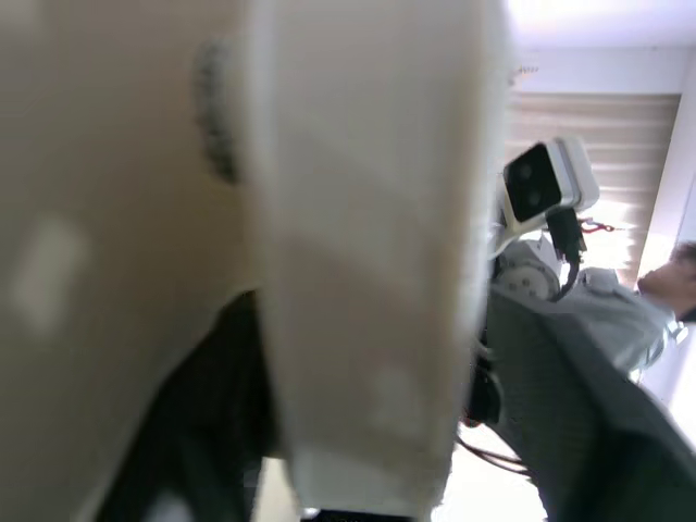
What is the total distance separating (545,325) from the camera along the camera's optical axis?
7.5 centimetres

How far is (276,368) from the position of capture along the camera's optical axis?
0.064 meters

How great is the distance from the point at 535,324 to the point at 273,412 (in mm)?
48

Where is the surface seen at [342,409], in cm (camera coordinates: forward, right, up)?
(6.5, -0.1, -2.2)

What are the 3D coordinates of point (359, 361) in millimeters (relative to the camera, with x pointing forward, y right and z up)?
(62, 2, -14)

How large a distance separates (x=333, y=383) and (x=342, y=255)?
2.0 centimetres

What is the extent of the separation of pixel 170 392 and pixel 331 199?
0.037 meters

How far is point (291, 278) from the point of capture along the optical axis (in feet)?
0.194

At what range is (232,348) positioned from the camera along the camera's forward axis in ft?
0.225

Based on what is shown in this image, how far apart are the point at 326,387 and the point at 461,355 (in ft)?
0.067

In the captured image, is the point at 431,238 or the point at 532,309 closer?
the point at 431,238

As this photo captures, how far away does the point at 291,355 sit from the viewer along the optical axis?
62 mm

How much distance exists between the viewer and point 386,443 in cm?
6.8

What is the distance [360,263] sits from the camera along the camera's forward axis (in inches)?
2.27

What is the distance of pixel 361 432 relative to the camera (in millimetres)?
67

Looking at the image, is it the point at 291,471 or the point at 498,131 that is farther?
the point at 291,471

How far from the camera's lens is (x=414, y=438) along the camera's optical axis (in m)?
0.068

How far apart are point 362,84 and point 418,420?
4.9 cm

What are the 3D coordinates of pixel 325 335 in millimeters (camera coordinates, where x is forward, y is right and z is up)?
(60, -3, -10)
